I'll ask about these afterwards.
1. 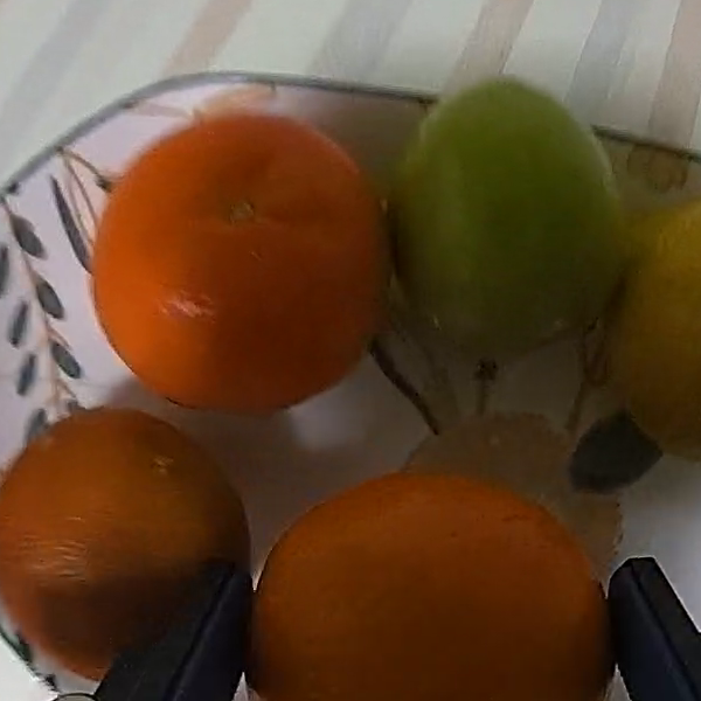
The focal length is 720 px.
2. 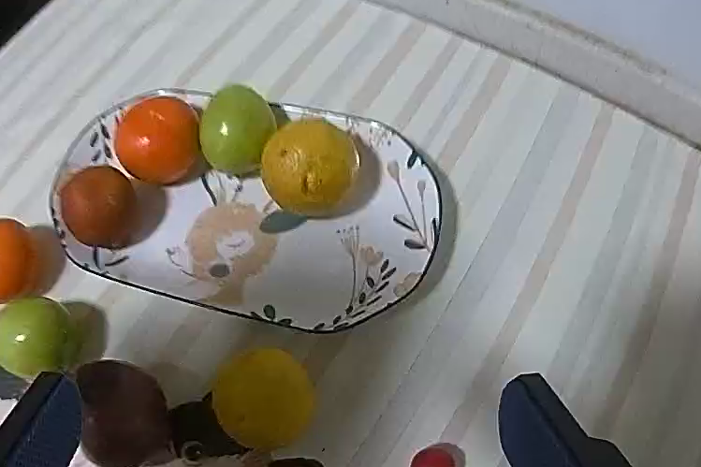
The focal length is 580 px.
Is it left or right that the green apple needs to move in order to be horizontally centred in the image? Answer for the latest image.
right
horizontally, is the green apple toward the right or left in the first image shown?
right
